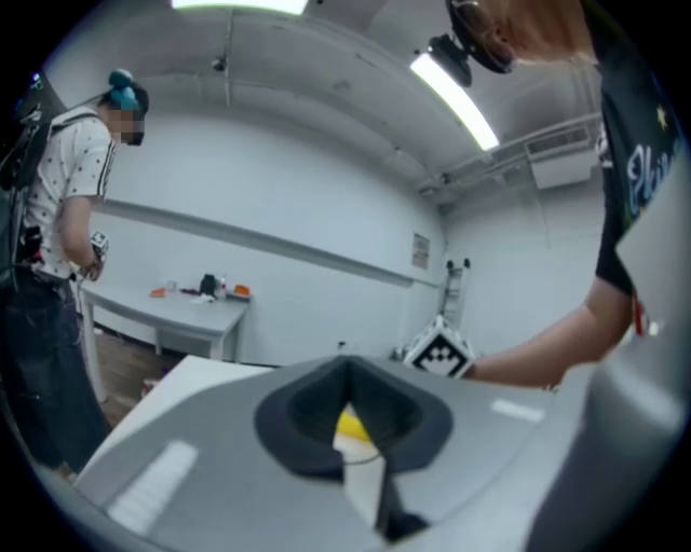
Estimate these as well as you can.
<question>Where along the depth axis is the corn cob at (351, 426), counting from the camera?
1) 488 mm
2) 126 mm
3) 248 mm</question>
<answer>3)</answer>
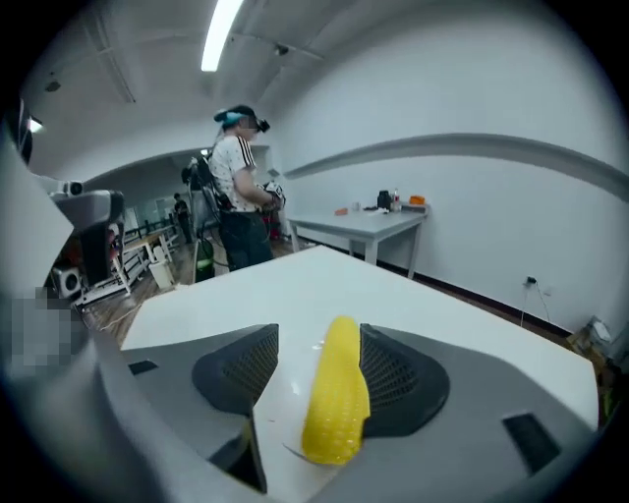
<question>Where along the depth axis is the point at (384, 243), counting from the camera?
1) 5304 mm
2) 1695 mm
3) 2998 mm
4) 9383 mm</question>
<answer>2)</answer>
